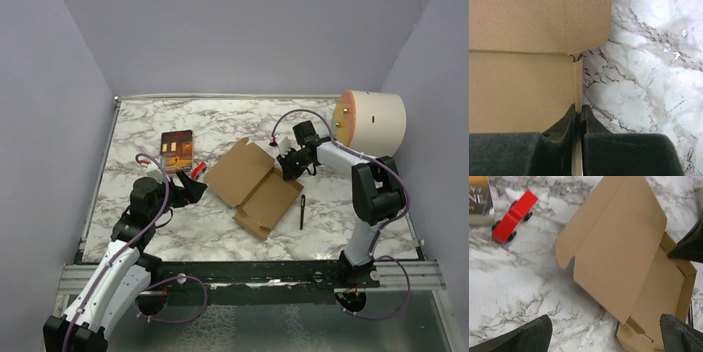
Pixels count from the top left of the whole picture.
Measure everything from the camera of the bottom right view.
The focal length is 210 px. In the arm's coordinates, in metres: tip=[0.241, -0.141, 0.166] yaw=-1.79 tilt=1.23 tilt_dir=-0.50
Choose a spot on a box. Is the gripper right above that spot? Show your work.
Box: pixel (619, 254)
Where the gripper would land: (538, 331)
Error right in the image ≈ 0.087 m
Error up in the image ≈ 0.109 m
Image right, in the arm's axes = (cos(yaw), sin(yaw)) = (cos(-1.79), sin(-1.79)) = (-0.217, -0.976)
Image up, in the arm's axes = (-sin(yaw), cos(yaw)) = (0.976, -0.217)
Move = error right * image right + error up * image up = 0.087 * (-0.217, -0.976) + 0.109 * (0.976, -0.217) = (0.088, -0.109) m
Goal = tip + move = (0.241, -0.141) + (0.088, -0.109) = (0.329, -0.250) m
Distance to move = sqrt(0.088^2 + (-0.109)^2) = 0.140 m
Lined up (within 0.02 m)? 0.140 >= 0.02, so no
